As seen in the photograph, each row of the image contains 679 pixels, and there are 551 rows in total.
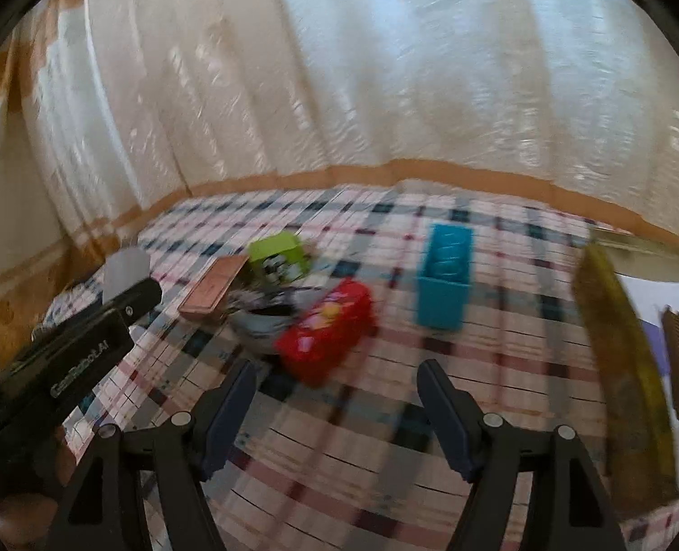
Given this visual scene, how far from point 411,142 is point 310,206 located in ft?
0.489

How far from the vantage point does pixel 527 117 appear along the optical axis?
0.665ft

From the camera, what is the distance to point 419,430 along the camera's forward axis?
4.71 inches

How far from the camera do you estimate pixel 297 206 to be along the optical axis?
0.344m

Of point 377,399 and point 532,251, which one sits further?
point 532,251

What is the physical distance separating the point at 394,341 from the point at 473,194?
0.224 meters

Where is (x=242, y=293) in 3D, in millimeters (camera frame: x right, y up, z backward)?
(-65, -12, -178)

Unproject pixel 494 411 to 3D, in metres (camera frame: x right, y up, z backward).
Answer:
(0.082, -0.070, -0.117)

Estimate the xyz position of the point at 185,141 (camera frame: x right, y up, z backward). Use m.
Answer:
(-0.264, 0.236, -0.388)

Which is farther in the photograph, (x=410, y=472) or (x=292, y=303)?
(x=292, y=303)

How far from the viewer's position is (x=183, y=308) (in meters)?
0.200

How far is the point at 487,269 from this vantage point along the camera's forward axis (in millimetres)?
200

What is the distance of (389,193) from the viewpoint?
0.326 metres

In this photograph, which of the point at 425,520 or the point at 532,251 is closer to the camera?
the point at 425,520

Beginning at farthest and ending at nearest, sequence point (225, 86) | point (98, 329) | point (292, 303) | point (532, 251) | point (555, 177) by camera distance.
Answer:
point (225, 86) → point (555, 177) → point (532, 251) → point (292, 303) → point (98, 329)

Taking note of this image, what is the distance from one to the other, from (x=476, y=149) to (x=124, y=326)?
341 mm

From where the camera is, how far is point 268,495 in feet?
0.333

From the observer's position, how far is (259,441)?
0.126m

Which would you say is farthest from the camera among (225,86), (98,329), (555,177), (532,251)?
(225,86)

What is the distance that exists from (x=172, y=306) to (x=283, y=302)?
14.5 centimetres

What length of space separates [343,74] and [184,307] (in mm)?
282

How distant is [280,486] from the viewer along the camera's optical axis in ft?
0.346

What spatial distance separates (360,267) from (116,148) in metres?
0.575
